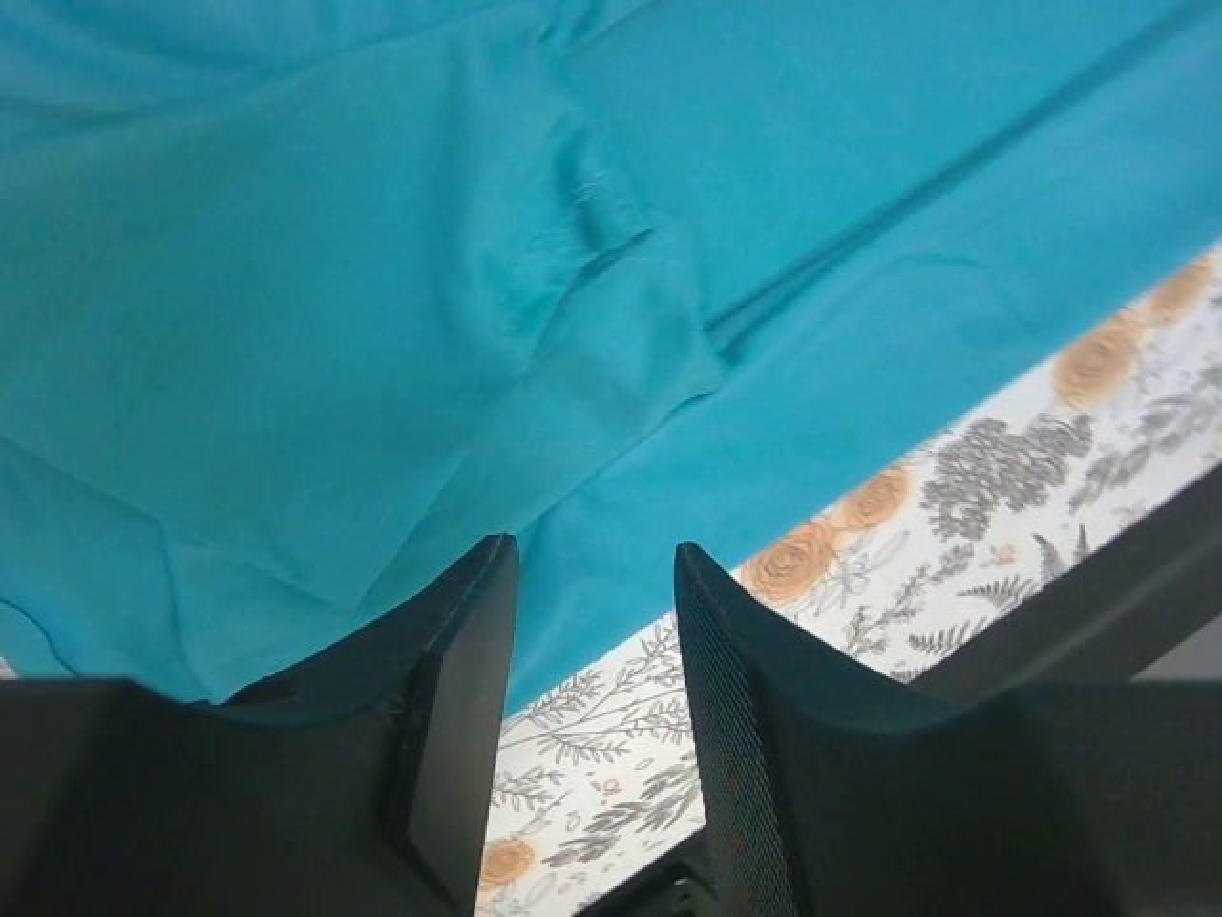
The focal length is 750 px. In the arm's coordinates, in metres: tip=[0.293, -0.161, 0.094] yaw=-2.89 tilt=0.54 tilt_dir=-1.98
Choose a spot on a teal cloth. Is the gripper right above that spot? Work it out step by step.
Teal cloth: at (379, 285)
Going straight down, the gripper lands at: (501, 421)
Gap right in the image ≈ -0.029 m
Gap up in the image ≈ 0.040 m
Image right, in the arm's axes = (cos(yaw), sin(yaw)) = (cos(-2.89), sin(-2.89)) = (-0.969, -0.249)
Image up, in the arm's axes = (-sin(yaw), cos(yaw)) = (0.249, -0.969)
Move = gap right · image right + gap up · image up = -0.029 · (-0.969, -0.249) + 0.040 · (0.249, -0.969) = (0.038, -0.032) m
Goal = tip + move = (0.293, -0.161) + (0.038, -0.032) = (0.331, -0.193) m
Distance to move = √(0.038² + (-0.032)²) = 0.050 m
Lined up (within 0.02 m)? 0.050 ≥ 0.02, so no
